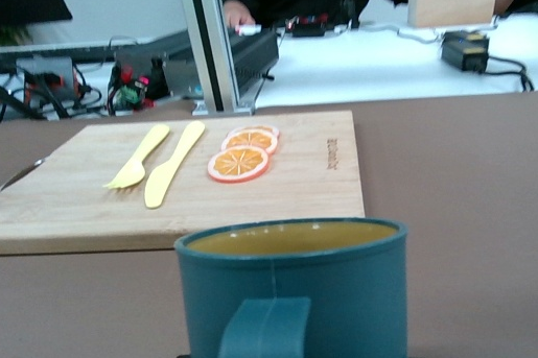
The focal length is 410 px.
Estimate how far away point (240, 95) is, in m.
0.576
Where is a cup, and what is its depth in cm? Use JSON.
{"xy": [296, 302], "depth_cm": 10.9}
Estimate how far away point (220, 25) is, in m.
0.485
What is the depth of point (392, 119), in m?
0.498
